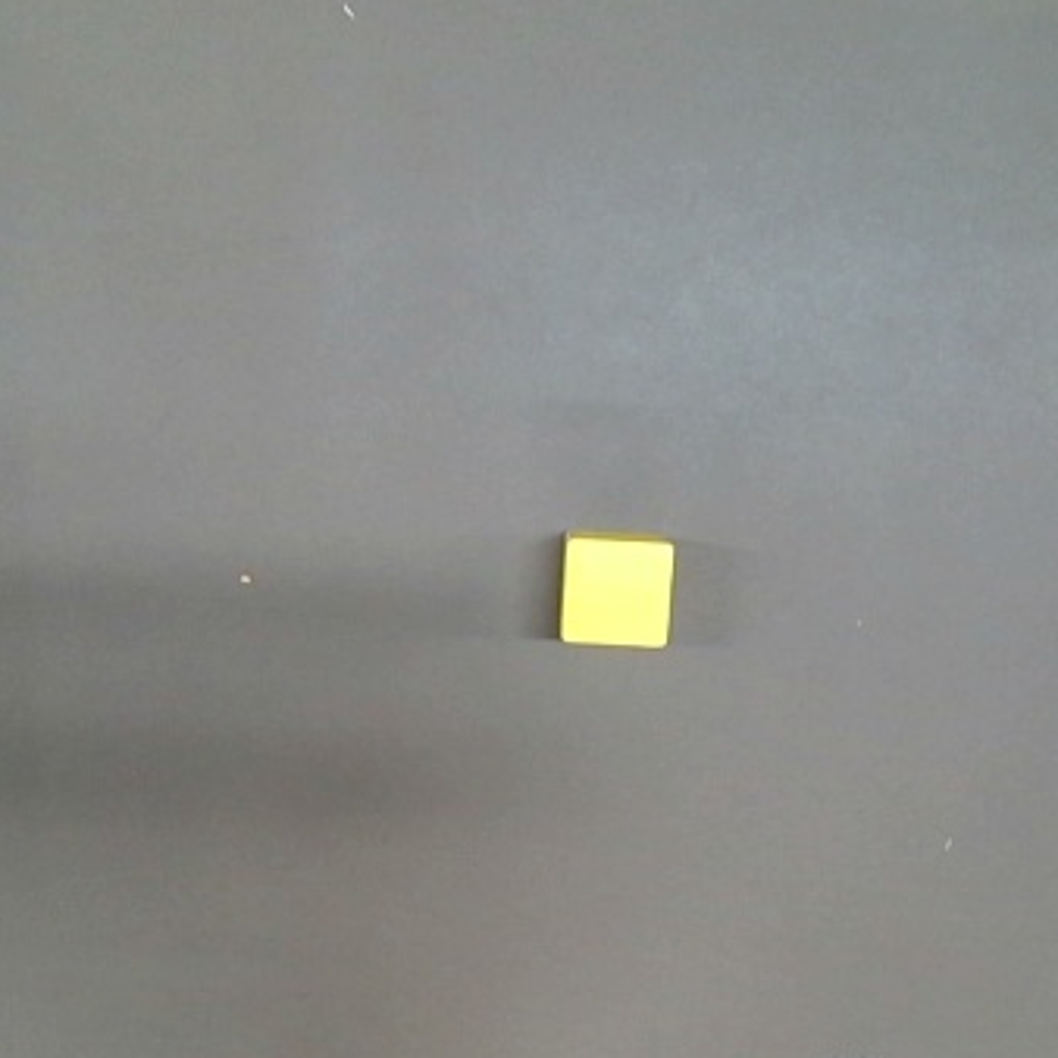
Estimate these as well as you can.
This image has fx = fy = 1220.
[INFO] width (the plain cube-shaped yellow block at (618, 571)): 49 millimeters
